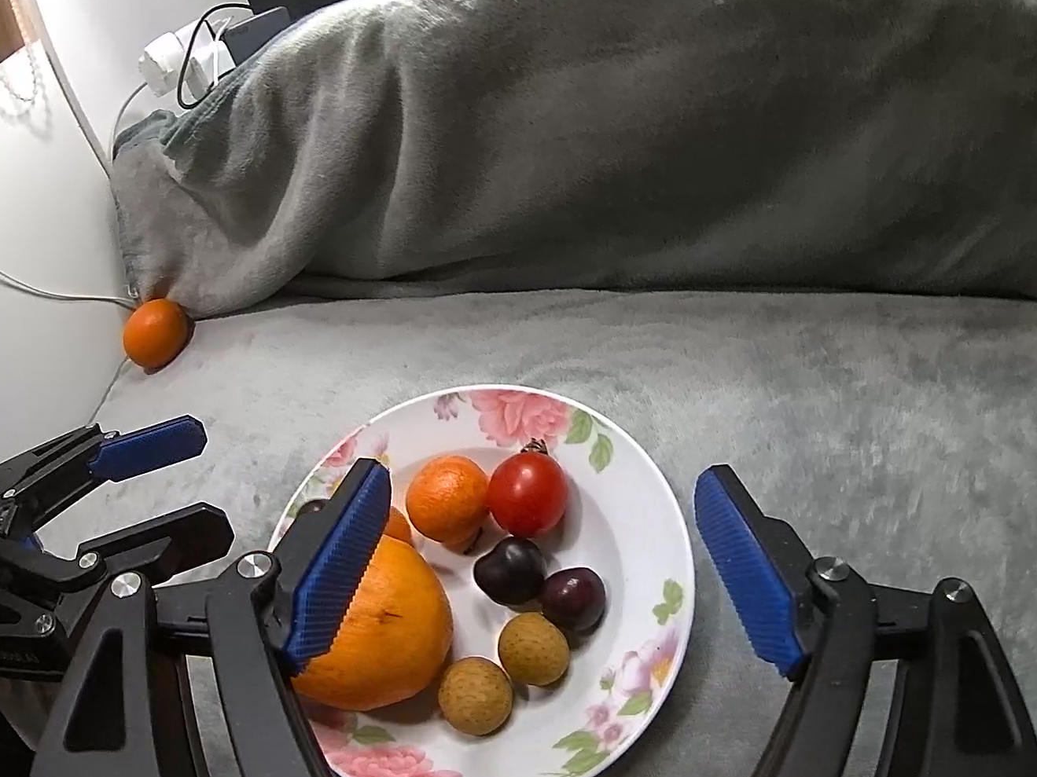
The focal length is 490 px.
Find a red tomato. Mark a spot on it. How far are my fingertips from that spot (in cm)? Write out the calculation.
Where the fingertips would meet: pixel (543, 475), depth ≈ 12.9 cm
Red tomato: pixel (527, 492), depth ≈ 17.3 cm
Ahead = object depth - fingertip depth = 17.3 - 12.9 = 4.4 cm
Right of the fingertips ≈ -0.5 cm
Down from the fingertips ≈ 1.9 cm
Distance = √(ahead² + right² + down²) = √(4.4² + (-0.5)² + 1.9²) = 4.8 cm
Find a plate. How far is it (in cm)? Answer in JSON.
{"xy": [623, 528], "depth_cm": 16.8}
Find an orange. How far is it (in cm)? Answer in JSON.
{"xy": [392, 642], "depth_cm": 12.7}
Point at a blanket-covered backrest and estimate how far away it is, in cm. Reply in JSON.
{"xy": [672, 106], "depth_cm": 19.8}
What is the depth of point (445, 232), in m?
0.282
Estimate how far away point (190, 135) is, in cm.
24.8
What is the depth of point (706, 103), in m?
0.192
